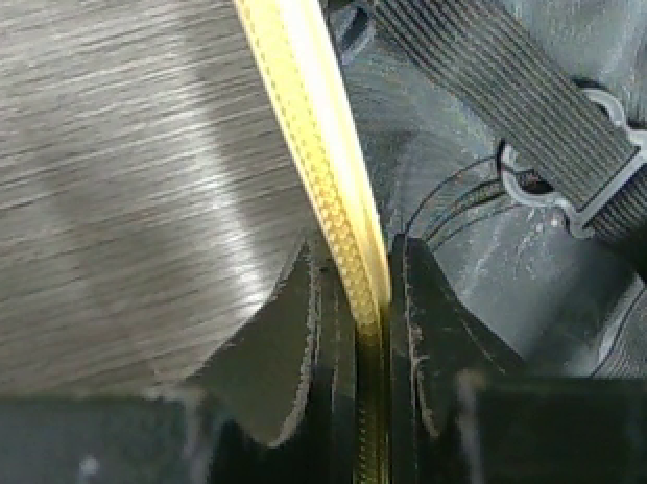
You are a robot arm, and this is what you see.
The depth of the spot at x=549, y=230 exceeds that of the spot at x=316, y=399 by 0.148 m.
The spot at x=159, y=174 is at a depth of 0.224 m.
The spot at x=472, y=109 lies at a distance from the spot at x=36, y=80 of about 0.109 m.
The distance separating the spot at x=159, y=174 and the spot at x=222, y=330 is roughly 0.055 m.
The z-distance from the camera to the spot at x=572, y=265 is 0.230 m.
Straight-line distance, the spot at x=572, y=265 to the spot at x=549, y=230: 0.014 m.
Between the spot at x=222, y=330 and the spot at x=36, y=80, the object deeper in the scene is the spot at x=222, y=330.
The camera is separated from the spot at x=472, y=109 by 0.205 m.
